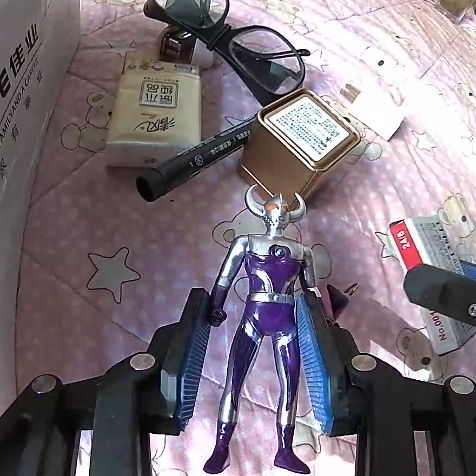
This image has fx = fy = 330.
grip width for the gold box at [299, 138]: 6.6 centimeters.
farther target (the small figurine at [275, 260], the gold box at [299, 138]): The gold box.
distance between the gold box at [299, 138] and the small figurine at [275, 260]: 8.1 centimeters.
